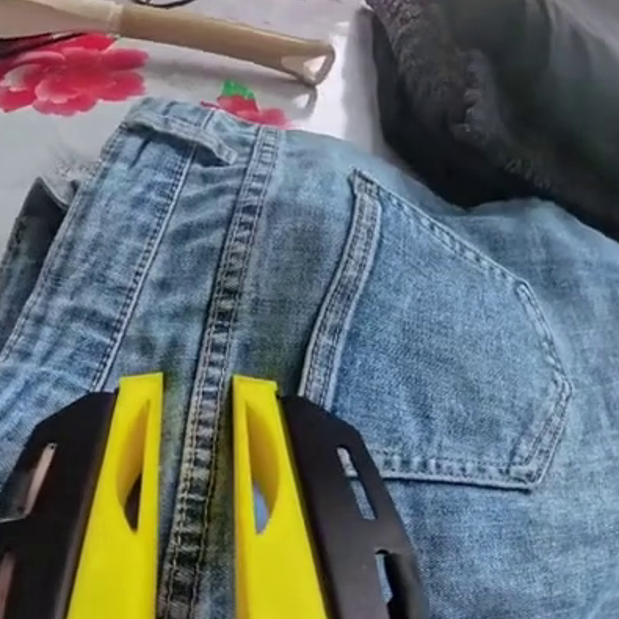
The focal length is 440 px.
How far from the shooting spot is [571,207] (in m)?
0.369

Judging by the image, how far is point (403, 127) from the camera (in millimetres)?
363

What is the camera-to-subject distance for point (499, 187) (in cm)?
35.3

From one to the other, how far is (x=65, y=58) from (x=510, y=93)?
369mm

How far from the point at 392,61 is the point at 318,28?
15.2 centimetres

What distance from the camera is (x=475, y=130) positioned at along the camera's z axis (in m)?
0.321

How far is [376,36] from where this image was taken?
490 mm

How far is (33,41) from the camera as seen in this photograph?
0.329m

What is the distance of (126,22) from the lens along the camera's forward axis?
1.021 ft

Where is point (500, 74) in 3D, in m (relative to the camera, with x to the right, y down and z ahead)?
(0.155, -0.184, 0.315)

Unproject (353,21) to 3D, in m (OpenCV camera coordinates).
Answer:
(0.076, -0.392, 0.549)

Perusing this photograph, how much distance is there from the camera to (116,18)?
0.307 m

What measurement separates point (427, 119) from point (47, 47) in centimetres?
33.9

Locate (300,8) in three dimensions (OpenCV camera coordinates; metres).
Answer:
(0.007, -0.398, 0.525)

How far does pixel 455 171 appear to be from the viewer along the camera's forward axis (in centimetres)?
34.9
